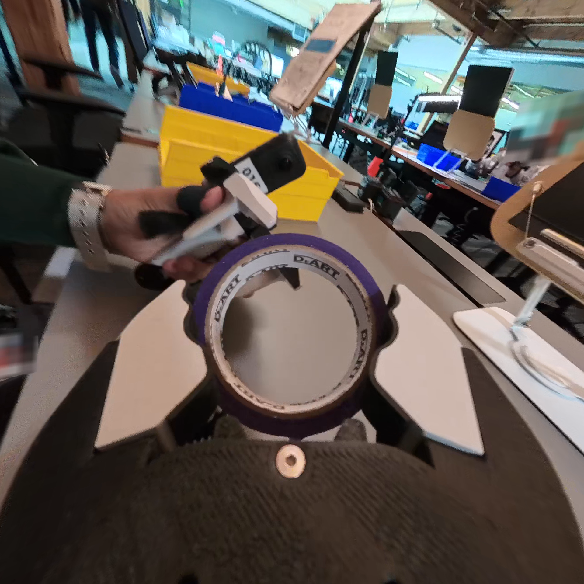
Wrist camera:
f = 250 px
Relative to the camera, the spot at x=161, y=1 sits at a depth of 4.28 meters.
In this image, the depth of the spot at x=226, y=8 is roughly 4.52 meters.
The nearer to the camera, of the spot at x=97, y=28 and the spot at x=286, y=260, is the spot at x=286, y=260.
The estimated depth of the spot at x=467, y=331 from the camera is 0.36 meters.
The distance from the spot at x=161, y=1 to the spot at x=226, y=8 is 1.11 meters.
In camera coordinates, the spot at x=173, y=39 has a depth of 4.13 meters.
